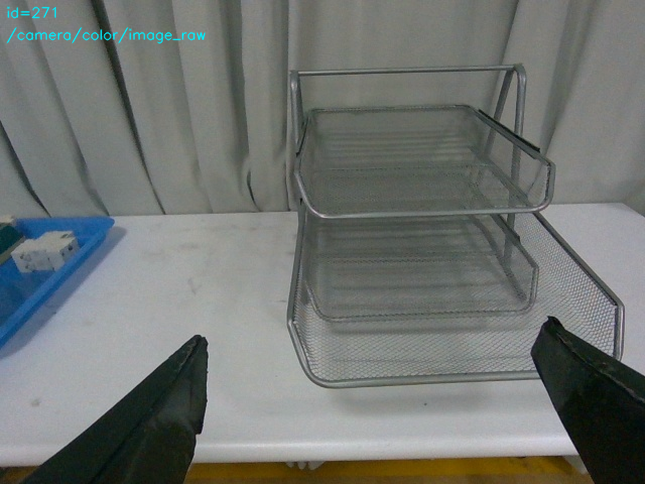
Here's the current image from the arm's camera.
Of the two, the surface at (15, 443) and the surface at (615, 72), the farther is the surface at (615, 72).
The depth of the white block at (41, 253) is 58.1 cm.
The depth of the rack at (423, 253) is 61.4 cm.
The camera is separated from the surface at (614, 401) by 7.4 cm.
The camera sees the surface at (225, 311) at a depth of 52.2 cm.
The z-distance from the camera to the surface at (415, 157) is 69.3 cm.
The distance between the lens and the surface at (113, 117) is 63.7 cm.
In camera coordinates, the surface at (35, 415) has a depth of 39.6 cm.
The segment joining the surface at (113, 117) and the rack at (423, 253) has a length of 53.6 cm.
